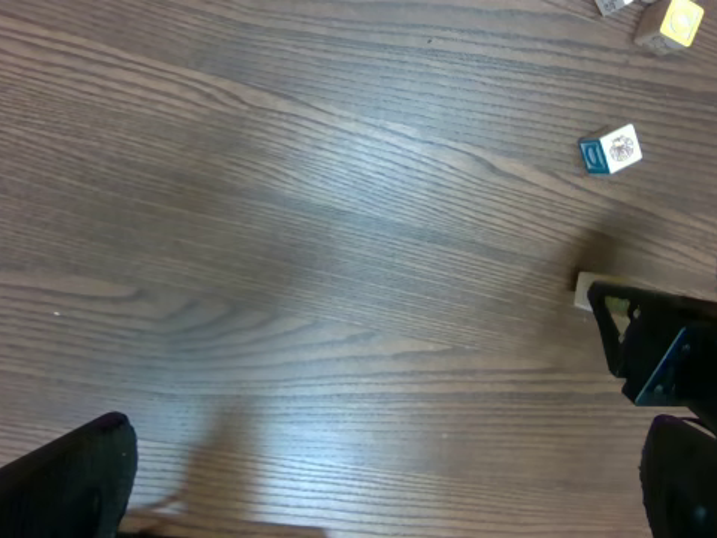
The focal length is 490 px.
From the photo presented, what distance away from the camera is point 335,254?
383 millimetres

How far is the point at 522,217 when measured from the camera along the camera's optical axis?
15.68 inches

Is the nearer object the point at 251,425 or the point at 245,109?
the point at 245,109

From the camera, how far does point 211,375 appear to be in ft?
1.268

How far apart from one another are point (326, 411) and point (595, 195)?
11.51 inches

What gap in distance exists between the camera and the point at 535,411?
43.5 centimetres

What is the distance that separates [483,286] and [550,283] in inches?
2.44

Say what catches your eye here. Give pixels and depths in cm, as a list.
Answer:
- loose block (610, 151): 36.6 cm

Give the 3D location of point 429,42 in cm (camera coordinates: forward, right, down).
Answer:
(36.3, 5.4, -17.1)

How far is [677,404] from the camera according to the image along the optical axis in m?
0.301

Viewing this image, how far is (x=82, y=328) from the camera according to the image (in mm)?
366

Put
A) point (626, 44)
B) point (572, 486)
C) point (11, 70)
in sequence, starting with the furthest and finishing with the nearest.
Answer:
point (572, 486) > point (626, 44) > point (11, 70)

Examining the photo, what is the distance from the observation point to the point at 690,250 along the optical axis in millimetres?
427

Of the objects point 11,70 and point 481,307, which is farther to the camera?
point 481,307

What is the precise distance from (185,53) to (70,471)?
12.95 inches

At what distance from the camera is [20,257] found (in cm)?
35.1

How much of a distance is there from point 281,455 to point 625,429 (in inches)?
12.79

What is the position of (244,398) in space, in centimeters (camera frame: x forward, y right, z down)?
(39.4, -9.1, 10.4)
